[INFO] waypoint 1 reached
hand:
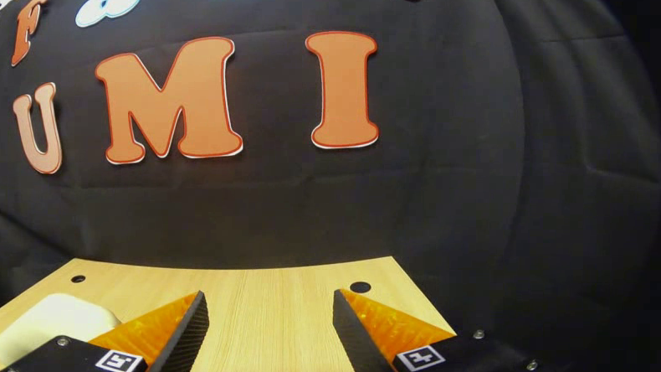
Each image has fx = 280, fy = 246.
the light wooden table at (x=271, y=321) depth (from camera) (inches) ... 20.1
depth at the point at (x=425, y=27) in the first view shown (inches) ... 22.5
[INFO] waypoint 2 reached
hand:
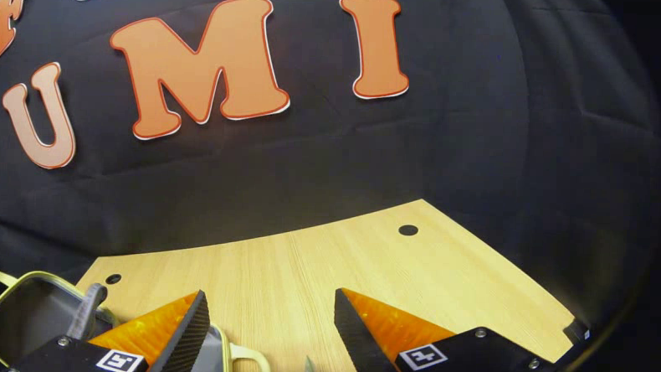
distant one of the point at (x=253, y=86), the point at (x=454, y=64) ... point at (x=454, y=64)
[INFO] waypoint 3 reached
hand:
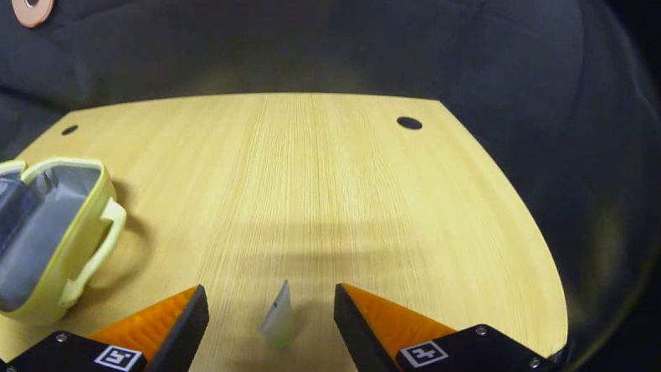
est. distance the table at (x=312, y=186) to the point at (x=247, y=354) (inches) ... 10.2
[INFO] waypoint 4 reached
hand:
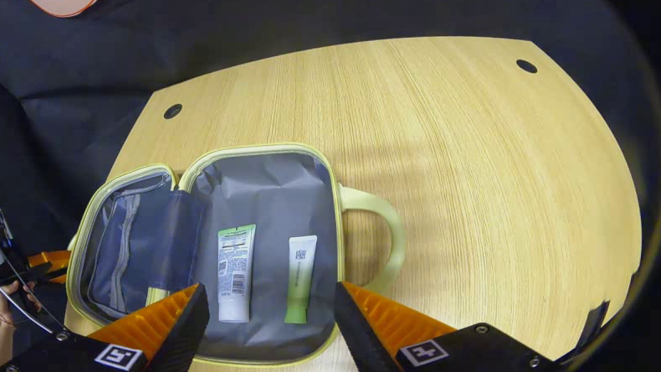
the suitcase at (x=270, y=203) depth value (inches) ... 15.2
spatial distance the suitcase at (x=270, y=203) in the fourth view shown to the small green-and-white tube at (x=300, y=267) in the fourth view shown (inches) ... 4.8
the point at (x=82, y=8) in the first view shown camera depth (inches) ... 13.6
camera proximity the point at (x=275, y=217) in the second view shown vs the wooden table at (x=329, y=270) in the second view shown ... wooden table at (x=329, y=270) in the second view shown
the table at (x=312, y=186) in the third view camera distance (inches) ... 15.0
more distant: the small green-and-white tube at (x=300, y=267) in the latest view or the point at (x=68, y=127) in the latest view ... point at (x=68, y=127) in the latest view
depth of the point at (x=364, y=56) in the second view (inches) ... 23.2
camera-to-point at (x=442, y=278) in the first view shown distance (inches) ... 31.9
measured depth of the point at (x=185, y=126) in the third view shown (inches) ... 19.3
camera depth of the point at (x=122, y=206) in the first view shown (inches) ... 23.3
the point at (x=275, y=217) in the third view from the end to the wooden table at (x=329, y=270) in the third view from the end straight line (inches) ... 9.4
